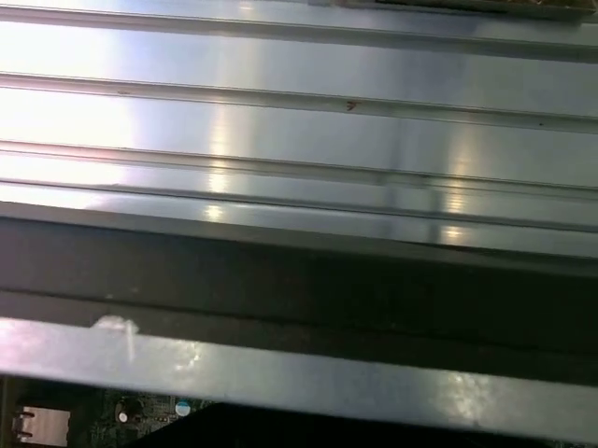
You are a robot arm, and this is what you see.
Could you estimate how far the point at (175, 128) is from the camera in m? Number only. 0.222
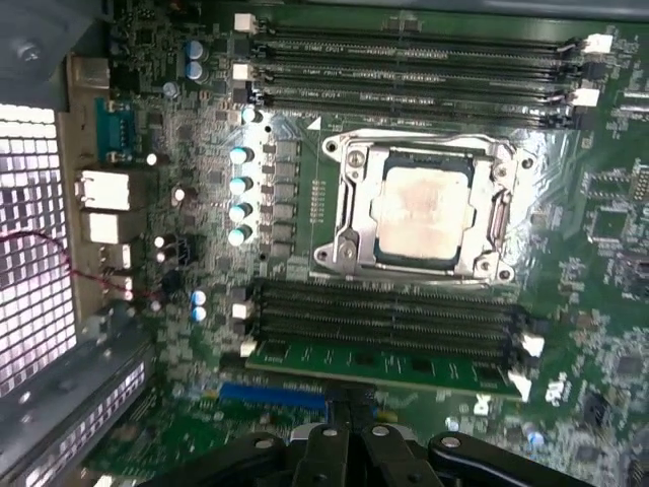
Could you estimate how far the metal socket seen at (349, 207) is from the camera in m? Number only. 0.203
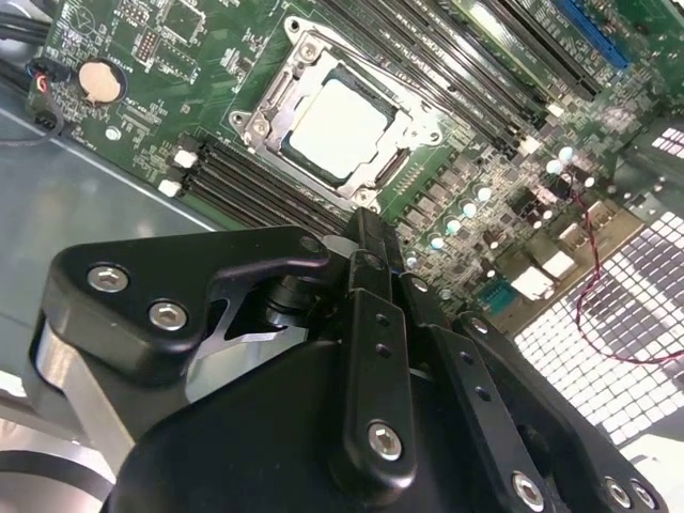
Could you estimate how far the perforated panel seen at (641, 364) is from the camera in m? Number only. 0.199
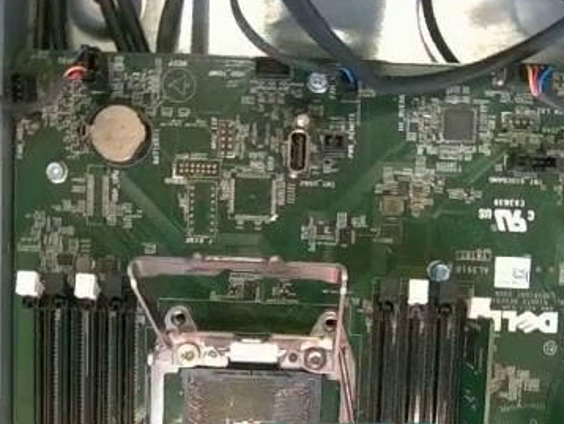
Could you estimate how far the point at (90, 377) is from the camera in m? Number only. 0.232
